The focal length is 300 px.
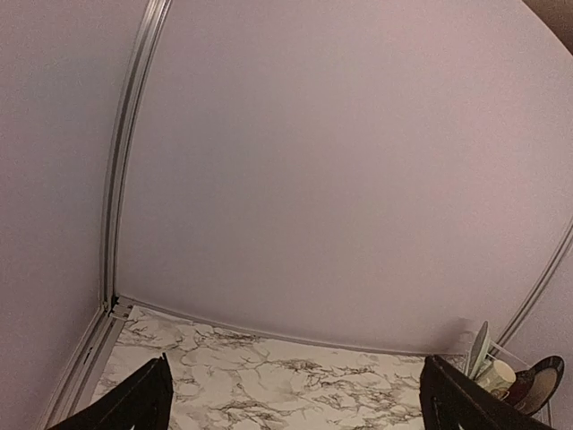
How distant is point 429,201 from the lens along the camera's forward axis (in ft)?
1.949

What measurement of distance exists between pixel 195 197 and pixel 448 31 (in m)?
0.589

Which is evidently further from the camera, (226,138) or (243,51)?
(226,138)

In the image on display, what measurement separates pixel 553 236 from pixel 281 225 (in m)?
0.835

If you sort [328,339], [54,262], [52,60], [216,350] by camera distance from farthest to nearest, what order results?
1. [328,339]
2. [216,350]
3. [54,262]
4. [52,60]

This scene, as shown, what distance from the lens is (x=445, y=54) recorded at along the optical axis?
47.3 centimetres

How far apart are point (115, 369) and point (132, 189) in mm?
337

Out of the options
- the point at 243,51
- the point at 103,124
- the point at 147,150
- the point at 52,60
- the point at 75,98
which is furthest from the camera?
the point at 147,150

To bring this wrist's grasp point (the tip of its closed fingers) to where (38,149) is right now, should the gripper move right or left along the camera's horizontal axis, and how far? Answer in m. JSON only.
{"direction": "left", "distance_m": 0.282}

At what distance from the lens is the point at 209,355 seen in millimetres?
551

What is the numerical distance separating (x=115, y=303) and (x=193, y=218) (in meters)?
0.290

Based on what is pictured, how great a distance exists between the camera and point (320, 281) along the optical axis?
2.109ft

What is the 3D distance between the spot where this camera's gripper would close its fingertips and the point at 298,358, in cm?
58.9

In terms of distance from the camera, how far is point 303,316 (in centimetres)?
67.6

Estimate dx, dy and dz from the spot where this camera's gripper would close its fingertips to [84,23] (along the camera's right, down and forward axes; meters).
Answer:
(-0.241, -0.280, 0.147)

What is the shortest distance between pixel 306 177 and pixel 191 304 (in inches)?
14.75

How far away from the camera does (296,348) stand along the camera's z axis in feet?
2.146

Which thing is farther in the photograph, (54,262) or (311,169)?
(311,169)

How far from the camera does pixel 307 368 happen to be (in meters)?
0.606

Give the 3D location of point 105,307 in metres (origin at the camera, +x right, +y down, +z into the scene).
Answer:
(-0.414, 0.192, 0.563)

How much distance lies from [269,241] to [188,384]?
31.7 cm

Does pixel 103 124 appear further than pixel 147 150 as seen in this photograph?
No

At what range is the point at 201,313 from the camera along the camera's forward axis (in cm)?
64.7

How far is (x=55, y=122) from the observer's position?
26.5 centimetres

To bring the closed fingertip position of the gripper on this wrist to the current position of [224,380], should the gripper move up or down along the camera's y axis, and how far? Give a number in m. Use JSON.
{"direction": "down", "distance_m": 0.247}

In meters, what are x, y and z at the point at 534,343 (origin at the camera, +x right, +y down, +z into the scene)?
(0.793, 0.401, 0.712)

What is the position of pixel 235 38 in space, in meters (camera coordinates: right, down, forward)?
(-0.097, -0.308, 0.441)
